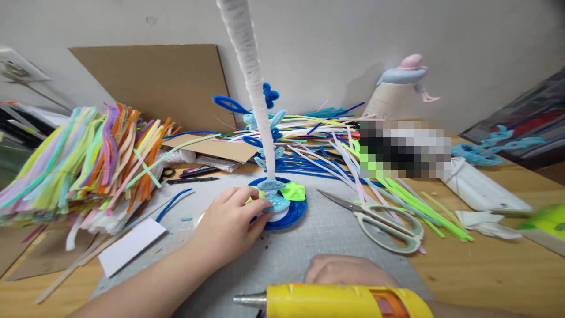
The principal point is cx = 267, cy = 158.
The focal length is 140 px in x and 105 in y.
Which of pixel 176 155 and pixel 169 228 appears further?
pixel 176 155

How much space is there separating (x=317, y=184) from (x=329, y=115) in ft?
0.98

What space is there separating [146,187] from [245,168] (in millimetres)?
222

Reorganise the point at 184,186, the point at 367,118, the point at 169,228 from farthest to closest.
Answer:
1. the point at 367,118
2. the point at 184,186
3. the point at 169,228

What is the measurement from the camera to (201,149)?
36.4 centimetres

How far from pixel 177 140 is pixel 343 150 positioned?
1.517 ft

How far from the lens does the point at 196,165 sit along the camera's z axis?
388 millimetres

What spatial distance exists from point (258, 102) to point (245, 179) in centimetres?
23.9

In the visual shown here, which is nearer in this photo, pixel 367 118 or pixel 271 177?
pixel 271 177

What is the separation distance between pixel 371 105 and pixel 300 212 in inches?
17.05

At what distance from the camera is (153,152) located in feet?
1.13

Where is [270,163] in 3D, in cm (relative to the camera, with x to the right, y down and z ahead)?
(0.5, 1.2, 26.0)

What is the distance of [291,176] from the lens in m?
0.34

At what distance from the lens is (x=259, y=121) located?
0.18 m

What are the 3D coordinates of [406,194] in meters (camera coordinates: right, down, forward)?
(0.265, 0.091, 0.269)

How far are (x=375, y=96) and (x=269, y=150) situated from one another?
387 mm

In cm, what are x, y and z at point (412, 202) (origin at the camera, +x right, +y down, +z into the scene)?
(26.8, 10.7, 25.9)

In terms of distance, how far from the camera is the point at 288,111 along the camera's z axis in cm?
47.3

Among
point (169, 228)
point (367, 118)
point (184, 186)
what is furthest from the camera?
point (367, 118)

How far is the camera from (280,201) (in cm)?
25.6

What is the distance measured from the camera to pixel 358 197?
28.0 centimetres

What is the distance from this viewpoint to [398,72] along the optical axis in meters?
0.32
